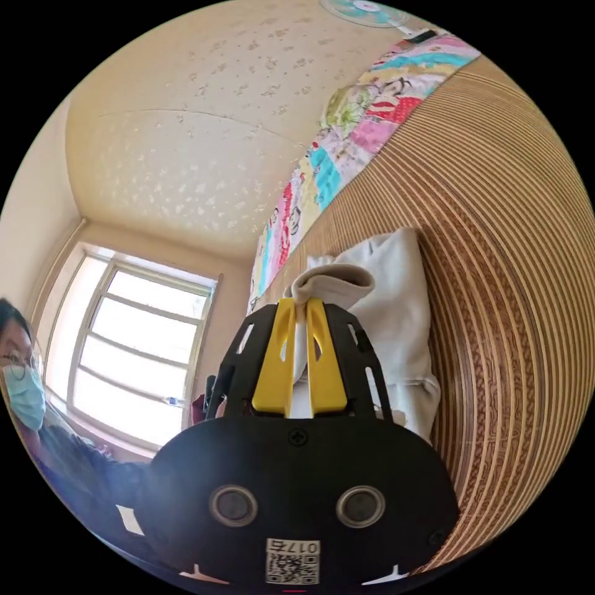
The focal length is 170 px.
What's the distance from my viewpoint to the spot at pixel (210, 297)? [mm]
Looks like 1762 mm.

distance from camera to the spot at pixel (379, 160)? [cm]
Maybe 28.3 cm.

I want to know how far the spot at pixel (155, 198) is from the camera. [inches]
Roughly 43.4 in from the viewpoint.

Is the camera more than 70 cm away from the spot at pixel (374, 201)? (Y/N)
N

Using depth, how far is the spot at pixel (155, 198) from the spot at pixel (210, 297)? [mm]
The distance is about 1162 mm.

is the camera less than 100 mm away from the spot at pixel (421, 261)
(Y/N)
N

